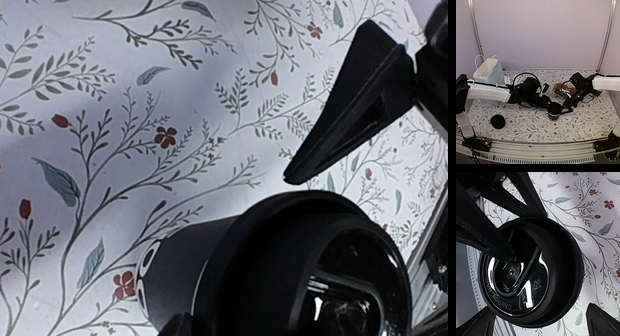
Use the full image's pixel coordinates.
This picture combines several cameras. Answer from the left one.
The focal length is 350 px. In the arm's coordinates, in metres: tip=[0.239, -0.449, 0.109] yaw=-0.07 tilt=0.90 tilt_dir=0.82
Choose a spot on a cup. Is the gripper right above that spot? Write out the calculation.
Cup: at (242, 282)
Spot straight below the gripper: (260, 330)
Gap right in the image ≈ -0.007 m
Gap up in the image ≈ 0.015 m
Image right, in the arm's axes = (cos(yaw), sin(yaw)) = (cos(-0.07), sin(-0.07)) = (0.998, -0.070)
Image up, in the arm's axes = (-sin(yaw), cos(yaw)) = (0.070, 0.998)
Move = gap right × image right + gap up × image up = -0.007 × (0.998, -0.070) + 0.015 × (0.070, 0.998) = (-0.006, 0.015) m
Target = tip + move = (0.239, -0.449) + (-0.006, 0.015) = (0.233, -0.434) m
Distance to move = √((-0.006)² + 0.015²) = 0.016 m
Lined up (within 0.02 m)? 0.016 < 0.02, so yes
